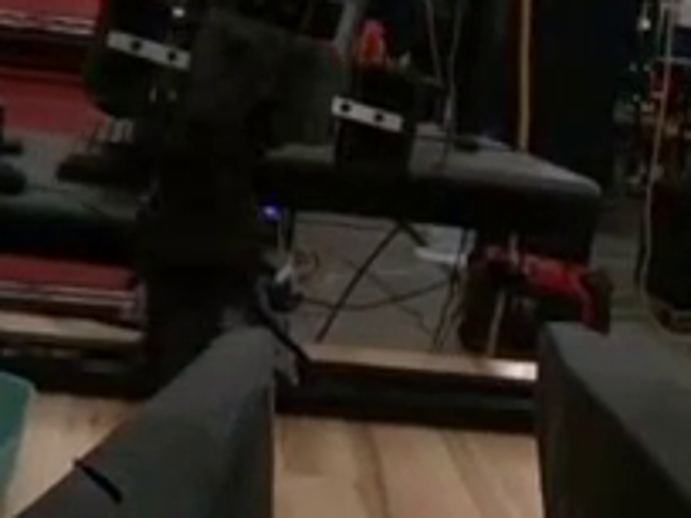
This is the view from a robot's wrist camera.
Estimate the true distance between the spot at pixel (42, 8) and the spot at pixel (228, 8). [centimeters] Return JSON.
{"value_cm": 196.2}
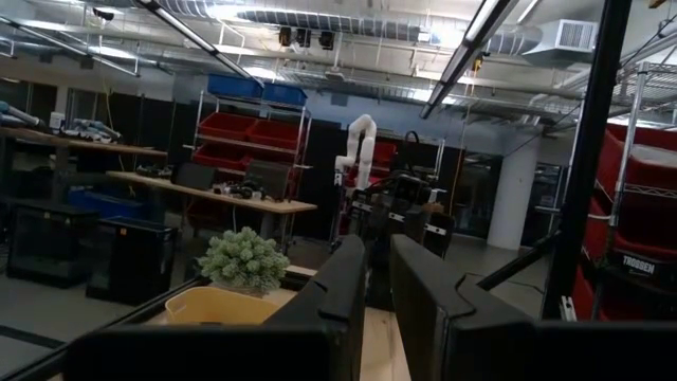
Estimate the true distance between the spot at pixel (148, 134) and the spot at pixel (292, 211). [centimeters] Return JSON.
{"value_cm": 225.8}
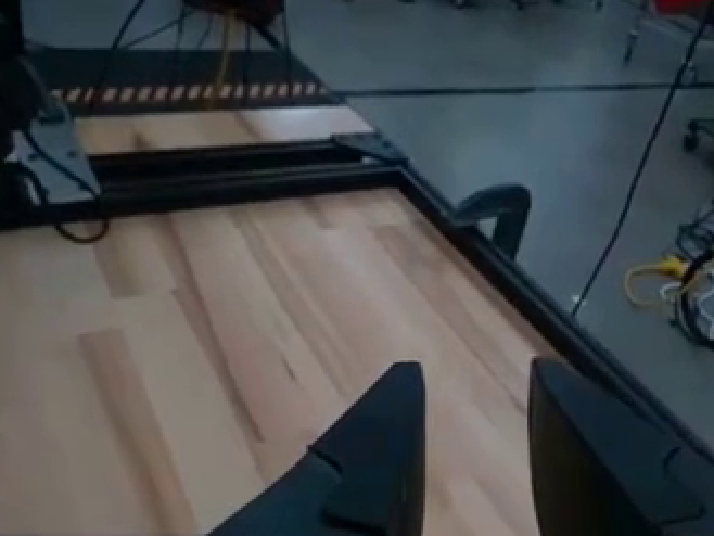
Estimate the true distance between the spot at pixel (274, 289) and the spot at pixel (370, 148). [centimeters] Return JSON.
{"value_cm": 23.5}
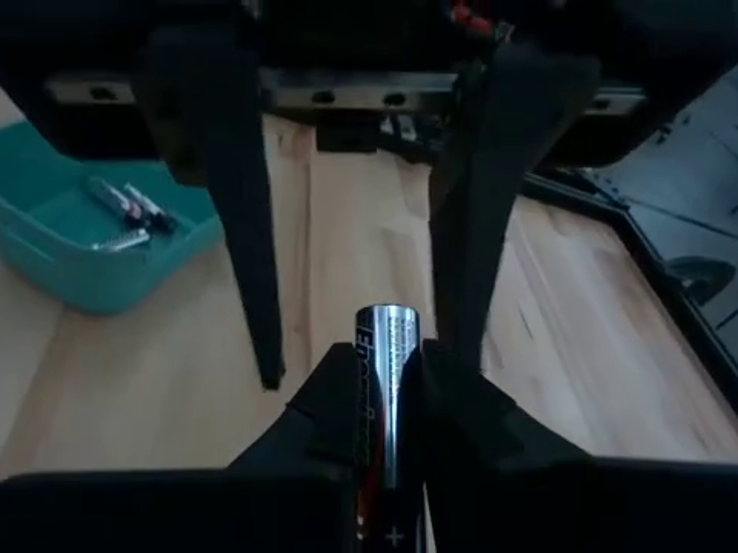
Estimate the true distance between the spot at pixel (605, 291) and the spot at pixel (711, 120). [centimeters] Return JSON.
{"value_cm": 510.5}
